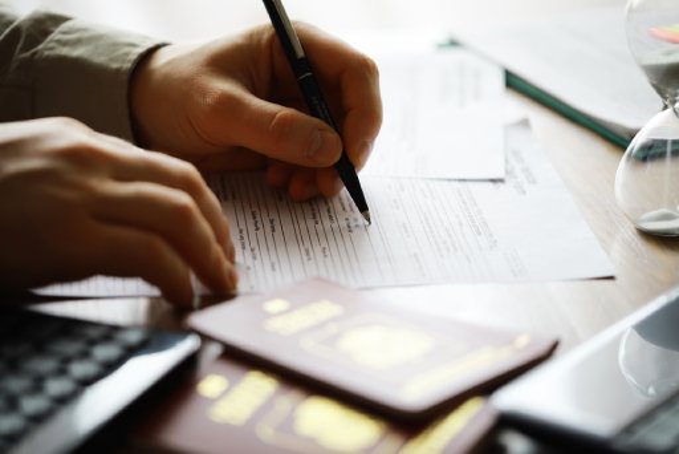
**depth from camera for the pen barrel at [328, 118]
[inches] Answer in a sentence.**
It's 24.0 inches away.

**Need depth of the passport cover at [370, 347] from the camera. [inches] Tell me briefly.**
18.4 inches or so.

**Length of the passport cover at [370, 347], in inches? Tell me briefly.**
5.0 inches end to end.

